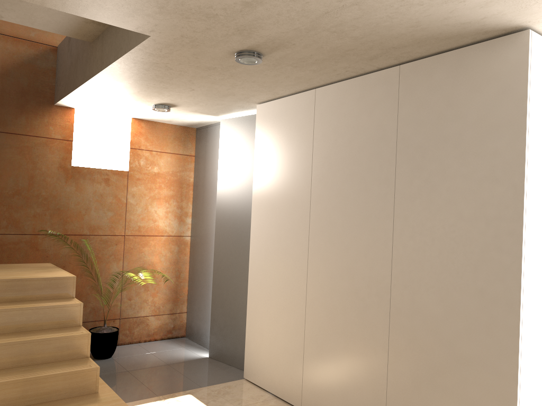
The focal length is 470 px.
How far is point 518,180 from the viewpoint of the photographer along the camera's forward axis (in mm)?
2362

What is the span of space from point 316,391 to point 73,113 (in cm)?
361

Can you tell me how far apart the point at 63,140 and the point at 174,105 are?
4.15 ft

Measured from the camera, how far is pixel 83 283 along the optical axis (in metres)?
4.93

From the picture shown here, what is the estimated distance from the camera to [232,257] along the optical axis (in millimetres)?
4726

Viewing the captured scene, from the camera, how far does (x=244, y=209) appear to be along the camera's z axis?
464 centimetres

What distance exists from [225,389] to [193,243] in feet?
6.64

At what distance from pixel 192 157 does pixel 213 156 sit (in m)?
0.47

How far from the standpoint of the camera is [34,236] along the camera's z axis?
4643 mm

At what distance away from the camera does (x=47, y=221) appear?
4.72 metres

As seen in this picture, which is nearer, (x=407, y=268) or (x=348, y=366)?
(x=407, y=268)

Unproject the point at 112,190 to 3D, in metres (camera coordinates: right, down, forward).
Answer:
(-1.72, -0.14, 5.10)

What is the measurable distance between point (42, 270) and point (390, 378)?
122 inches

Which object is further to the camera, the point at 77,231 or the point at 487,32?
the point at 77,231

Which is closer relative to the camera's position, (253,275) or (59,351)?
(59,351)

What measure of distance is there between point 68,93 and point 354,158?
107 inches

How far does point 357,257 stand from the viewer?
10.5 feet

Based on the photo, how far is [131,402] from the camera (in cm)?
360

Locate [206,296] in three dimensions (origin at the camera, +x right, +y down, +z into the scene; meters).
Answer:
(-0.73, 1.05, 5.28)

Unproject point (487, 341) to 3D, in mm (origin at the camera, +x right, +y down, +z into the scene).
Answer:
(1128, 725, 2448)

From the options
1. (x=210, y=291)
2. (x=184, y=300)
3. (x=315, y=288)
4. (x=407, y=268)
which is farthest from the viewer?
(x=184, y=300)

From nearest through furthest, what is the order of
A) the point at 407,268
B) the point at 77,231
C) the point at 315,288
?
the point at 407,268 < the point at 315,288 < the point at 77,231

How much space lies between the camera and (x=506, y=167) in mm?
2414
